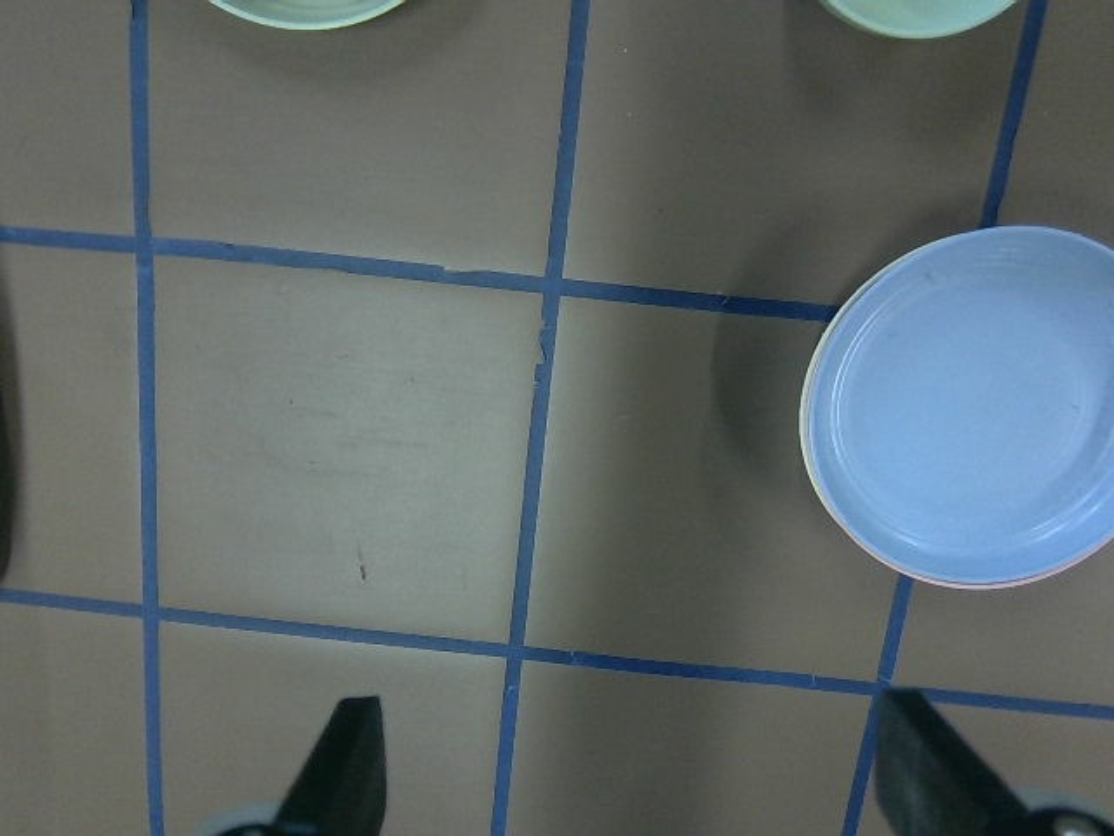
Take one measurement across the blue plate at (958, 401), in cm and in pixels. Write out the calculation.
True size ~ 20.3 cm
Edges: (957, 235), (957, 586)
Apparent size = 586 - 235 = 351 px
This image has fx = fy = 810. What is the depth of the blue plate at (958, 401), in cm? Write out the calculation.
Distance = focal length * true size / apparent size = 810 * 20.3 / 351 = 46.8 cm
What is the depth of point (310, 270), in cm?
47.6
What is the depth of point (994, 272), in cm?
45.0
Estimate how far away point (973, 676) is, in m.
0.525
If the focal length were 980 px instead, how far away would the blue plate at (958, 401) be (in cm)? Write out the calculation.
Distance = focal length * true size / apparent size = 980 * 20.3 / 351 = 56.7 cm
